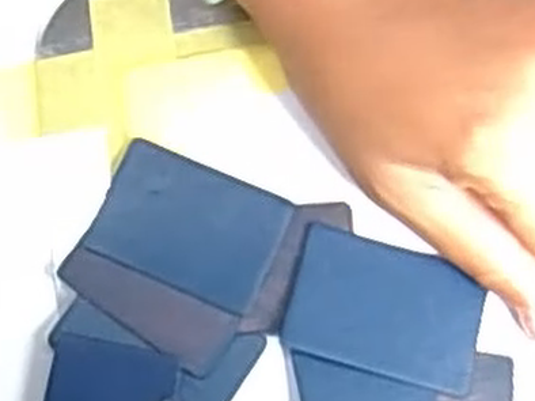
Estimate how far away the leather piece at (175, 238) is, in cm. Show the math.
Edges: (109, 187), (271, 260)
Physical size ~ 5.0 cm
Size in pixels = sqrt((271 - 109)**2 + (260 - 187)**2) = 178 px
Focal length ~ 1030 px
Depth = focal length * physical size / size in pixels = 1030 * 5.0 / 178 = 28.9 cm
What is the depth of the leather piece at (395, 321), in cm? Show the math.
Edges: (292, 283), (478, 336)
Physical size ~ 5.2 cm
Size in pixels = sqrt((478 - 292)**2 + (336 - 283)**2) = 193 px
Depth = focal length * physical size / size in pixels = 1030 * 5.2 / 193 = 27.8 cm
